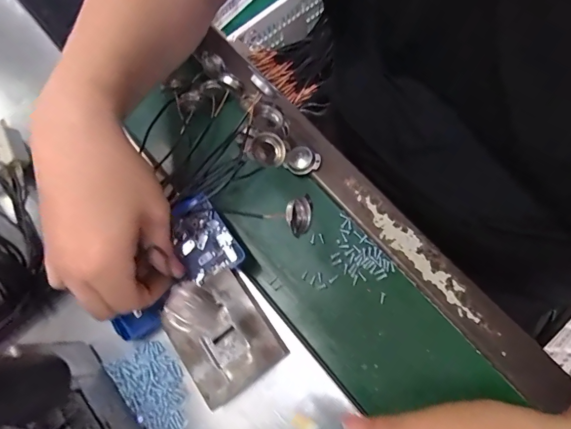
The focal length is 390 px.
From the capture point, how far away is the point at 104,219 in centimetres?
25.1

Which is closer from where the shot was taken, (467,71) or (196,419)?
(467,71)

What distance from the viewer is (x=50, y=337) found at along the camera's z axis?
36.8 cm

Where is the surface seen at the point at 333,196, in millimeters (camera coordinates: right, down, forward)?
(45, -16, 362)

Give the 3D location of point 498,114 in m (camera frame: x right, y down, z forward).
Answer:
(0.156, -0.073, 0.274)

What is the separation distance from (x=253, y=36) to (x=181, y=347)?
917 millimetres

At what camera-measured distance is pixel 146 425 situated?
0.30 m

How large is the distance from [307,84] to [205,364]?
31.35 inches

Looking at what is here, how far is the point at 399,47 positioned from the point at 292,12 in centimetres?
87.5

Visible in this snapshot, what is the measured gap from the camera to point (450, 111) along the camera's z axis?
1.004 feet

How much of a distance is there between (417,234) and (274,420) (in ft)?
0.63

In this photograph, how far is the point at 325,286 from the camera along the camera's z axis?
1.110 ft

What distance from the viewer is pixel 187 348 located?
0.29 meters

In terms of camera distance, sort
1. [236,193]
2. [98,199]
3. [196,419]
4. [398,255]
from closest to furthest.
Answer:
[98,199] < [196,419] < [398,255] < [236,193]

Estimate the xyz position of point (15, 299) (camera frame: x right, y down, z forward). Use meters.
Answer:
(-0.208, 0.066, 0.322)

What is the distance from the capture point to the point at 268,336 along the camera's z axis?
28.7cm

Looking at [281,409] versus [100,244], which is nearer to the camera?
[100,244]

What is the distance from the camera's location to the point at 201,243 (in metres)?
0.34

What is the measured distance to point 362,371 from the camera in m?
0.31

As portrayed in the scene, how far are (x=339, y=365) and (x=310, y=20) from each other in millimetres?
1076

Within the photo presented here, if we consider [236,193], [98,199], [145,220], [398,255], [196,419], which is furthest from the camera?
[236,193]

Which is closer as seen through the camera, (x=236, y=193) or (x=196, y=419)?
(x=196, y=419)

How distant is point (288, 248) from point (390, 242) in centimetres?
9.1
